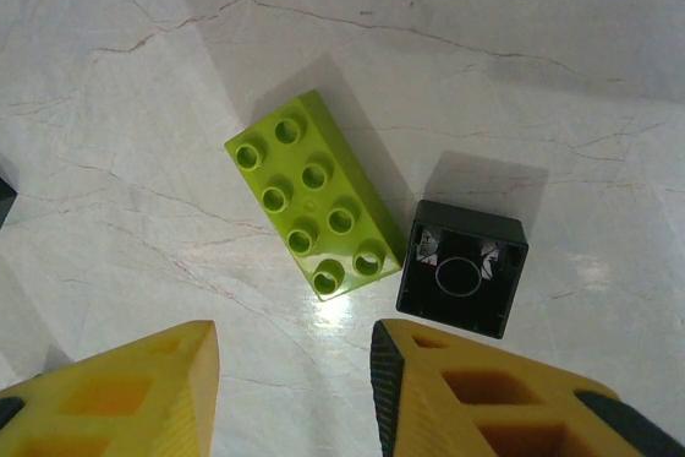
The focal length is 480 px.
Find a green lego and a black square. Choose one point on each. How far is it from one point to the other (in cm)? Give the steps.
Green lego: pixel (300, 168), depth ≈ 15.3 cm
Black square: pixel (466, 255), depth ≈ 14.0 cm
Gap across the image ≈ 5.5 cm
Depth gap = 15.3 - 14.0 = 1.3 cm
Distance = √(gap across the image² + depth gap²) = √(5.5² + 1.3²) = 5.7 cm
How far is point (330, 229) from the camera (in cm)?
15.5
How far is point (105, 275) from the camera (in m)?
0.219
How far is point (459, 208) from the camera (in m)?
0.151
